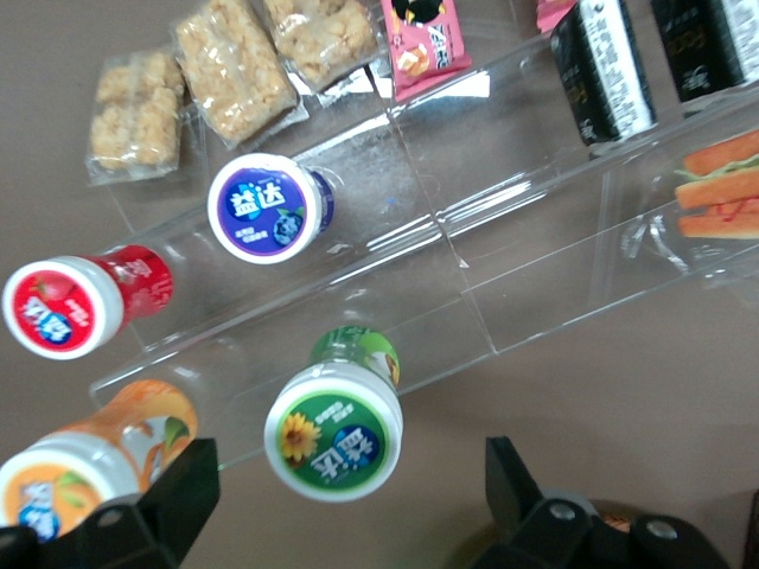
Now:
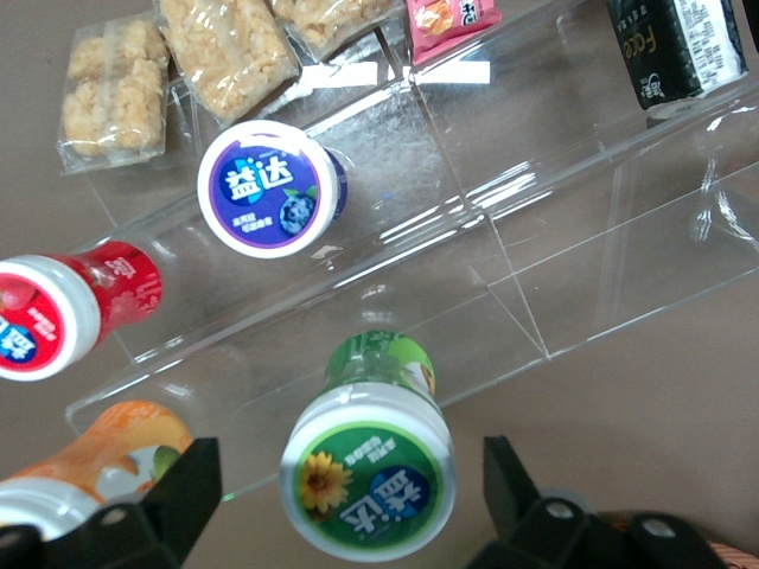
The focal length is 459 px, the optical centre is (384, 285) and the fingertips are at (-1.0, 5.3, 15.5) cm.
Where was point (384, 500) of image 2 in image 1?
[345, 452]
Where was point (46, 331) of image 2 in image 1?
[80, 318]
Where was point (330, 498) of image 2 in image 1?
[303, 449]
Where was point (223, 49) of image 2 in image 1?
[231, 81]
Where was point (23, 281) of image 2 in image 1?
[63, 277]
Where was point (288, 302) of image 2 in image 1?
[279, 301]
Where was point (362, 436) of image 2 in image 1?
[329, 401]
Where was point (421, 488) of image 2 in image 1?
[373, 443]
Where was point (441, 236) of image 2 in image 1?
[408, 248]
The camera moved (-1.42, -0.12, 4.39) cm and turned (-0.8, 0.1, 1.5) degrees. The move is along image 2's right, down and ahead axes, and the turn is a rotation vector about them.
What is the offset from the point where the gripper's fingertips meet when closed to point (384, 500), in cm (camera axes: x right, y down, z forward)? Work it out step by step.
Same point in image 1: (345, 452)
Lens distortion: small
Without the rotation = (345, 452) rotated by (0.8, -0.1, -1.5) degrees = (349, 446)
Shift in y = 446 − 500 = -54 px
Pixels from centre = 446 − 285 = 161 px
Depth = (focal length × move down − pixels from centre × move ahead) / shift = (459 × (-0.12) − 161 × 4.39) / (-54) = (-55.08 − 706.79) / (-54) = -761.87 / (-54) = 14.1 cm
Right of the camera = (x − centre x) × depth / focal length = (384 − 384) × 14.1 / 459 = 0.0 cm
Down from the camera = (y − centre y) × depth / focal length = (500 − 285) × 14.1 / 459 = 6.6 cm
Offset = (right, down, depth) − fingertips = (0.0, 6.6, 14.1) − (-1.0, 5.3, 15.5) = (1.0, 1.3, -1.4) cm
Between the fingers? maybe
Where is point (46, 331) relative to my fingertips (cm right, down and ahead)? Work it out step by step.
Same point in image 1: (80, 318)
Lens distortion: small
Without the rotation = (80, 318) rotated by (0.8, -0.1, -1.5) degrees = (80, 320)
Shift in x = 80 − 46 = 34 px
Pixels from centre = 80 − 384 = -304 px
Depth = (focal length × move right − pixels from centre × move ahead) / shift = (459 × (-1.42) − (-304) × 4.39) / 34 = (-651.78 − (-1334.56)) / 34 = 682.78 / 34 = 20.1 cm
Right of the camera ≈ -15.0 cm
Down from the camera ≈ 2.0 cm
Offset = (right, down, depth) − fingertips = (-15.0, 2.0, 20.1) − (-1.0, 5.3, 15.5) = (-14.0, -3.3, 4.6) cm
Between the fingers? no
